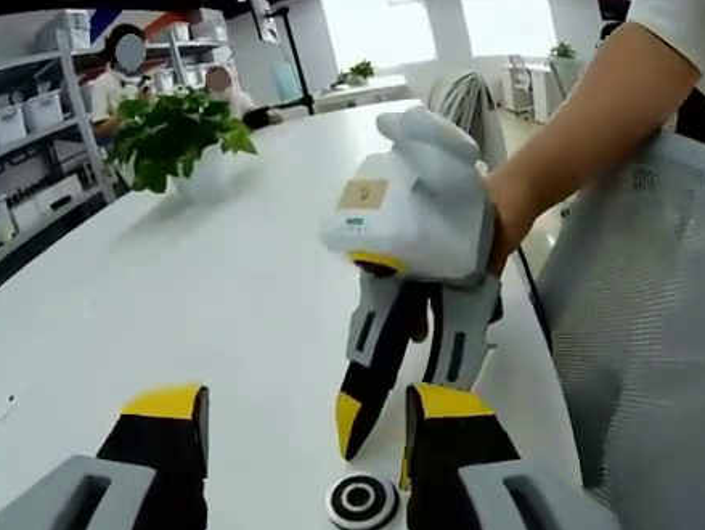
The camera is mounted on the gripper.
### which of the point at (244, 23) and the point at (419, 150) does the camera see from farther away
the point at (244, 23)

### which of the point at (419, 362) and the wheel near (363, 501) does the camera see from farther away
the point at (419, 362)

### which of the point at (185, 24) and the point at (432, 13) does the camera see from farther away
the point at (432, 13)

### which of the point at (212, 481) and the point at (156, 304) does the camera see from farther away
the point at (156, 304)

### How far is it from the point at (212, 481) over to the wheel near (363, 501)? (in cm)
11.3 centimetres

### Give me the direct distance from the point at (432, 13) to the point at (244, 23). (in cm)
304.5 centimetres

